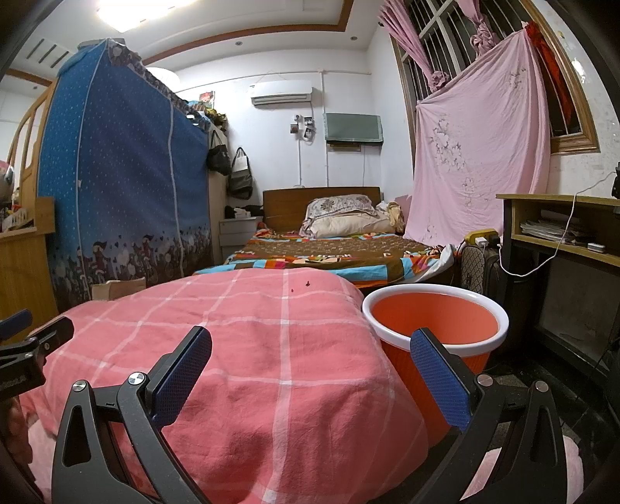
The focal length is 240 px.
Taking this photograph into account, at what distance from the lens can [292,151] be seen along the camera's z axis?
273.8cm

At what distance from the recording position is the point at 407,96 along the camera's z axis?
1.748 metres

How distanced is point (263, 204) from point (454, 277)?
2.313 metres

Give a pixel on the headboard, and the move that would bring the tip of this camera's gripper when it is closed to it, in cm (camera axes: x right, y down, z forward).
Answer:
[286, 204], offset (-24.4, -68.0, 262.6)

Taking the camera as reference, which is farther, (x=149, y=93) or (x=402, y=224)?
(x=402, y=224)

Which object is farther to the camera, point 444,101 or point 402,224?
point 402,224

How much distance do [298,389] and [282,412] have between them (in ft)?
0.096

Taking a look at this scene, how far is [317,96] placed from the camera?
259.4cm

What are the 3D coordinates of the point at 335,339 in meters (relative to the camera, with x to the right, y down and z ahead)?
(0.030, 0.086, 0.245)

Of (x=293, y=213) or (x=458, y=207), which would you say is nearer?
(x=458, y=207)

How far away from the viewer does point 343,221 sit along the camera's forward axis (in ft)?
7.443

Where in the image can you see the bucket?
[433, 330]

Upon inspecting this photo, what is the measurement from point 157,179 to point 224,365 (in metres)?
1.364

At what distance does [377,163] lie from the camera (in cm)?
277.7

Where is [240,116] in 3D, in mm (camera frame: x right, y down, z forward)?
(-878, -1854, 2616)

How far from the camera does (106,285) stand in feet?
1.231

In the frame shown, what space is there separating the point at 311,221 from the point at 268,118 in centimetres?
153.2

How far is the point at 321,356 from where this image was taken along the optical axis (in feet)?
0.719

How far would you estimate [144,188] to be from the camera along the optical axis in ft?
3.357
